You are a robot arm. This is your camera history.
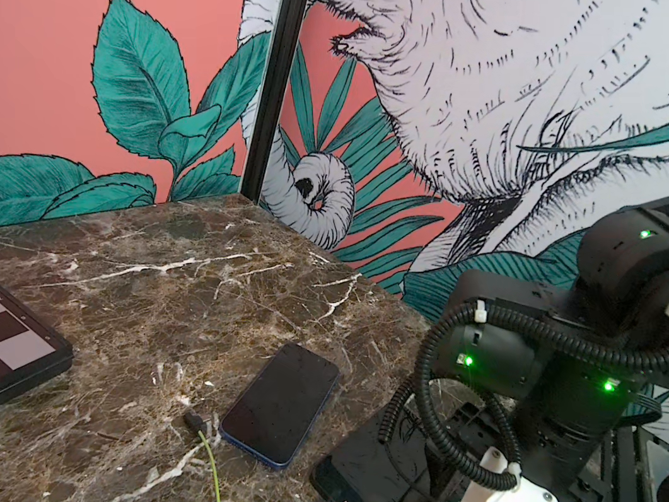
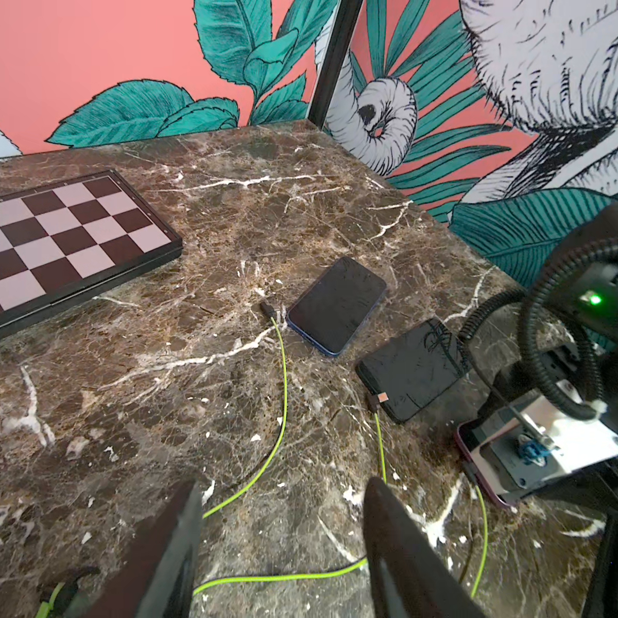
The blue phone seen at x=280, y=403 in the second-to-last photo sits 41.9 centimetres from the camera.
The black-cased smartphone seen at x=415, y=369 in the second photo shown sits 38.2 centimetres from the camera.
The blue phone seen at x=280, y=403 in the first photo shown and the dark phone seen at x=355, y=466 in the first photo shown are 9.2 centimetres apart.
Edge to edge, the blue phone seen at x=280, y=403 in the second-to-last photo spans 7.3 centimetres.
